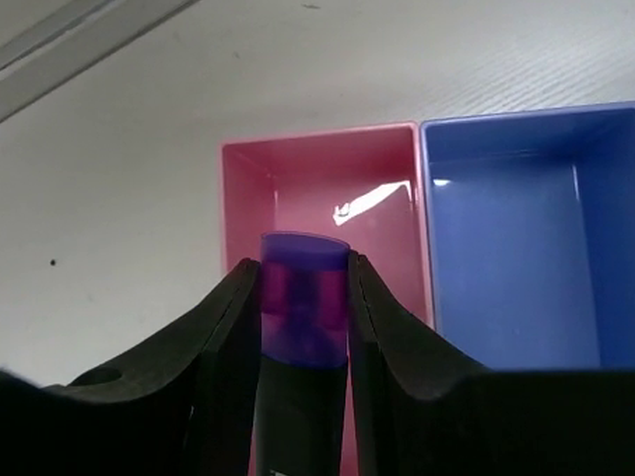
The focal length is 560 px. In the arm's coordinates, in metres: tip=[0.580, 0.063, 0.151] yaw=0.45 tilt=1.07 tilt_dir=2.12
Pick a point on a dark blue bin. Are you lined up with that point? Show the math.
Dark blue bin: pixel (548, 269)
Going straight down, the gripper lands at: (306, 268)
Error right in the image ≈ 0.085 m
Error up in the image ≈ 0.003 m
Image right, in the arm's axes = (cos(yaw), sin(yaw)) = (cos(0.45), sin(0.45)) = (0.900, 0.435)
Image up, in the arm's axes = (-sin(yaw), cos(yaw)) = (-0.435, 0.900)
Move = error right * image right + error up * image up = 0.085 * (0.900, 0.435) + 0.003 * (-0.435, 0.900) = (0.075, 0.040) m
Goal = tip + move = (0.580, 0.063) + (0.075, 0.040) = (0.655, 0.103) m
Distance to move = sqrt(0.075^2 + 0.040^2) = 0.085 m
Lined up (within 0.02 m)? 0.085 >= 0.02, so no
